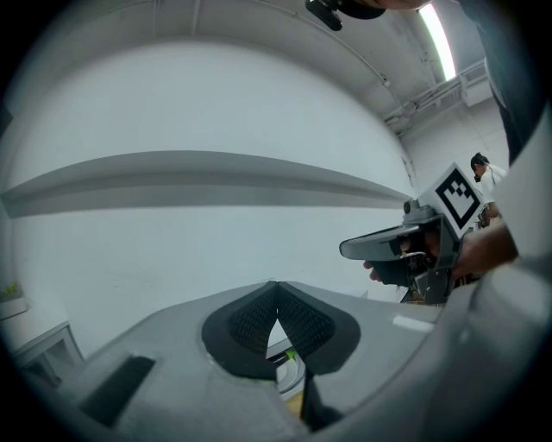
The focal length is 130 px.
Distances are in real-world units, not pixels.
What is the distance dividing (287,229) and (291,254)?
0.409ft

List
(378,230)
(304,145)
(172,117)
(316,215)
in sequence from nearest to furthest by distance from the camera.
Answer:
1. (172,117)
2. (304,145)
3. (316,215)
4. (378,230)

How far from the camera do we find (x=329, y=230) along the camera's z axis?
75.7 centimetres

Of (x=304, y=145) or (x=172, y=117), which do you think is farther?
(x=304, y=145)

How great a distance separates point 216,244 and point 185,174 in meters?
0.332

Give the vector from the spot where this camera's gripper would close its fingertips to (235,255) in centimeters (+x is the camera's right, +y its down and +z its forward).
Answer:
(-18.7, 9.5, 40.6)

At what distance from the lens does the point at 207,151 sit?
0.381 metres

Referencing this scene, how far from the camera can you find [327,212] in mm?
772

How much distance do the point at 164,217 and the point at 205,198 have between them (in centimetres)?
18.6

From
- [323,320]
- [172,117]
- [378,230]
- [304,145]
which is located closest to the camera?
[323,320]

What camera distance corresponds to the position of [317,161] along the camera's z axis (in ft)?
1.915

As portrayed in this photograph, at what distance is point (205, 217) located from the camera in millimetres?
491

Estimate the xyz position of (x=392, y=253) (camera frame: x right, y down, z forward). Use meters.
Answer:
(0.128, 0.038, 0.116)

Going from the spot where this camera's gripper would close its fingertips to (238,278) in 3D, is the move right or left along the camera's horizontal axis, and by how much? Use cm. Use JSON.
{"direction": "left", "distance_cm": 17.3}

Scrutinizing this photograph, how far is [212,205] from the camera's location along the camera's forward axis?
51.1 centimetres

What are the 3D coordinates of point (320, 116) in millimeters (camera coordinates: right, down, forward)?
(274, -664, 692)

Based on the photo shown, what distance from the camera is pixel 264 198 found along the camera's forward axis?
0.613 metres

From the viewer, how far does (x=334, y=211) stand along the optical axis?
2.627 feet

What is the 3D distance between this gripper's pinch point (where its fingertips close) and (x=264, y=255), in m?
0.475

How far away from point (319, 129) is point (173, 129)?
28.47 inches

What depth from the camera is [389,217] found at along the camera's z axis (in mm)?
1201

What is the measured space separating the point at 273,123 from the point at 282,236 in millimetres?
530

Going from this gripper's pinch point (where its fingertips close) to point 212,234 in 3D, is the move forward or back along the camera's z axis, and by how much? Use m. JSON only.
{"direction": "forward", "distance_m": 0.383}

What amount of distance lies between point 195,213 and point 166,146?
27.2 centimetres

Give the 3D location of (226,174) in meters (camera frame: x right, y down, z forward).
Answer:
(-0.236, -0.204, 0.553)

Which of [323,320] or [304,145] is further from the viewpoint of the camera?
[304,145]

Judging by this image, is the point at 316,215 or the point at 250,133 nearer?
the point at 250,133
